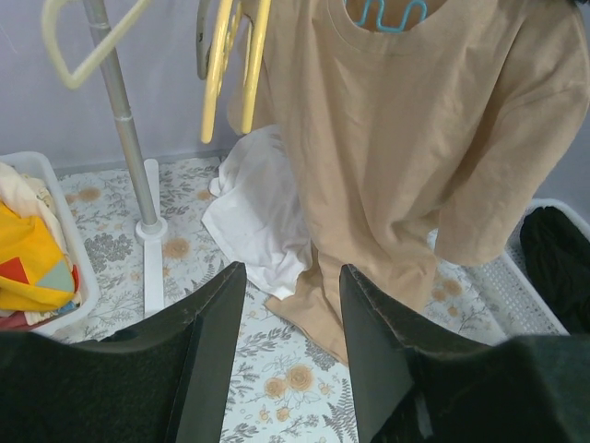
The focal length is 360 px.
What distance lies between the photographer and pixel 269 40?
0.47 meters

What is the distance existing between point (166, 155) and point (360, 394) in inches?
31.51

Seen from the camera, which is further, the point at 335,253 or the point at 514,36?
the point at 335,253

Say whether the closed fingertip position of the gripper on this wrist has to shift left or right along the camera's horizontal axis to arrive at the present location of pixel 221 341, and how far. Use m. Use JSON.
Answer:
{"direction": "left", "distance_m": 0.019}

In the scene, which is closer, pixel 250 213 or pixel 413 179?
pixel 413 179

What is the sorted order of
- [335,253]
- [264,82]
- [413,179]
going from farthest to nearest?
1. [335,253]
2. [264,82]
3. [413,179]

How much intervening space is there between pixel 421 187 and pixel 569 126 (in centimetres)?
17.8

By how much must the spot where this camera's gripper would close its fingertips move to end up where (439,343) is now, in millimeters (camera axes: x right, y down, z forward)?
(32, 4, -79)

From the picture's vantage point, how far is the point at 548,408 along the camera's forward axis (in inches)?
1.29

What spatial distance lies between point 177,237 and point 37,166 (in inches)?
10.13

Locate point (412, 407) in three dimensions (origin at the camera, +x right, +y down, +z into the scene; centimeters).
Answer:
(2.0, 3.1, 6.1)

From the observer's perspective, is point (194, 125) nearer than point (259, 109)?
No

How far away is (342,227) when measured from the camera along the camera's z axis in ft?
1.90

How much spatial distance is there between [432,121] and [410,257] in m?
0.27

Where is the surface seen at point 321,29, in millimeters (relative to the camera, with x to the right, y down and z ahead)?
(29, -238, 431)

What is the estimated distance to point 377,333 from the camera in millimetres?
84

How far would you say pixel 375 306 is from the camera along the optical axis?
0.319 ft

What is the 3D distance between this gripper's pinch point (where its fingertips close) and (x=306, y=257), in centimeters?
48.3

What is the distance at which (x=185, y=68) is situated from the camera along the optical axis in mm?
681

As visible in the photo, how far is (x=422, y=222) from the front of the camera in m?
0.52

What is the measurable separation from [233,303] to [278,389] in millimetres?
466

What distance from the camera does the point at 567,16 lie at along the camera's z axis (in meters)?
0.30

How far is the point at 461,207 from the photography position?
1.332 feet

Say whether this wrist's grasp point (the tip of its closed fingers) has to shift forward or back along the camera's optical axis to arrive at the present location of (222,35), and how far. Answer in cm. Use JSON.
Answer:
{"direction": "forward", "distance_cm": 15.7}

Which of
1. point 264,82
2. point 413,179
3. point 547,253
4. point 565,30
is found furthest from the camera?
point 547,253

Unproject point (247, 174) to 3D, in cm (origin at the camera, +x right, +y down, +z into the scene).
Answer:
(-10.1, -10.5, 72.8)

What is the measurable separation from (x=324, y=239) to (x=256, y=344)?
0.659 feet
